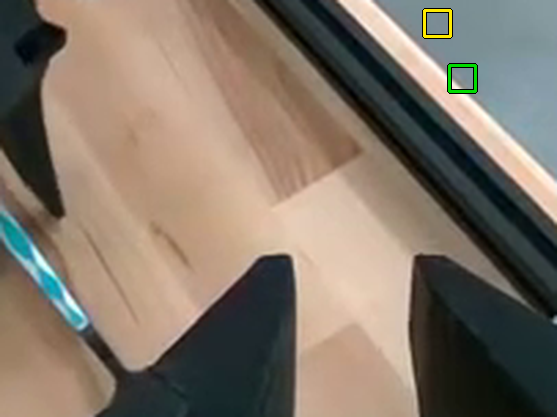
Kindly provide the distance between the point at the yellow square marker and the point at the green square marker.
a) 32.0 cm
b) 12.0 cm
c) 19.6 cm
b)

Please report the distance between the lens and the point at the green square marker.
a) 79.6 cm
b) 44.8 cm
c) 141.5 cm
c)

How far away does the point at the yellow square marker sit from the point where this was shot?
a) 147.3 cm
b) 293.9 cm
a)

